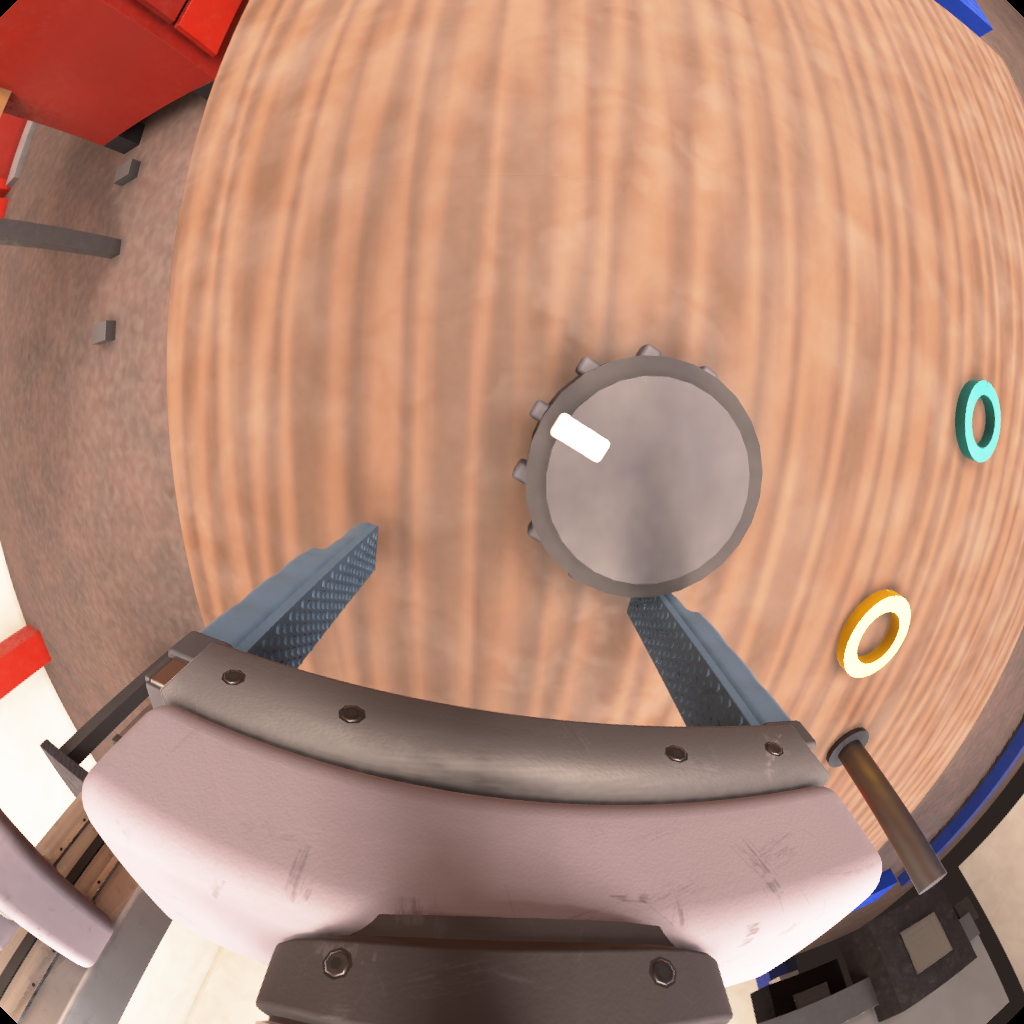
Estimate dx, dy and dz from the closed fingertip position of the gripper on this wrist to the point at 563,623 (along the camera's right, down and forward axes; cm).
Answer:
(3.1, 3.2, 2.2)

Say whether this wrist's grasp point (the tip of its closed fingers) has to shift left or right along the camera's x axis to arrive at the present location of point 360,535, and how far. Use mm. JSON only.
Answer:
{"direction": "left", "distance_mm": 64}

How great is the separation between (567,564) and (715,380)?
95 millimetres

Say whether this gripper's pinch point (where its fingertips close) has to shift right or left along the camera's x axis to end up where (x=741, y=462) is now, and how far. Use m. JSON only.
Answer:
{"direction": "right", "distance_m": 0.094}

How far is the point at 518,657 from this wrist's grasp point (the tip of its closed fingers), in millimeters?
62

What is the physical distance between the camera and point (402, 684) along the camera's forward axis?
24.8cm

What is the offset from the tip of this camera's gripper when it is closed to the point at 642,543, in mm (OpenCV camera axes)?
(55, -16, -40)

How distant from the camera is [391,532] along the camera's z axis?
0.718ft

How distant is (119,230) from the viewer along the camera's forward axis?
820 mm

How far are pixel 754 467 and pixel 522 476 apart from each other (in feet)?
0.321

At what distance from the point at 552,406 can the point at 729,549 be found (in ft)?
0.317

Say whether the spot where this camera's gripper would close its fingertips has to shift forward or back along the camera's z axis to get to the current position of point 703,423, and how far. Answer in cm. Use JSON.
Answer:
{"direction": "back", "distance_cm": 5.5}

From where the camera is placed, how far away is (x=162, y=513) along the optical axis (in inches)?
43.37

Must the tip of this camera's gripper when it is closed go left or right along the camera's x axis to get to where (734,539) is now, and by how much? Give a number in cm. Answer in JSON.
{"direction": "right", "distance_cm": 9.8}

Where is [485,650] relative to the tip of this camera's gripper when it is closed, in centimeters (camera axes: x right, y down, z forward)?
(-1.2, 5.0, 3.0)

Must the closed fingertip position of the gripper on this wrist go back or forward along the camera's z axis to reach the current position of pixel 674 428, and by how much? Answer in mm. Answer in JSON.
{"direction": "back", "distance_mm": 54}

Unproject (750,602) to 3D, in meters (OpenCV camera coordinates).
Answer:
(0.138, 0.052, 0.219)

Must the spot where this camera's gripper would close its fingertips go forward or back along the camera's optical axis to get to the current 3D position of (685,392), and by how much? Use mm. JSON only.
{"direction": "back", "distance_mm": 58}

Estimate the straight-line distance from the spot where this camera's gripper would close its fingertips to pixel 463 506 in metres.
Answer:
0.039

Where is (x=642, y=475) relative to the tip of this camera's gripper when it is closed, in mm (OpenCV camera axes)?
(53, -43, -48)
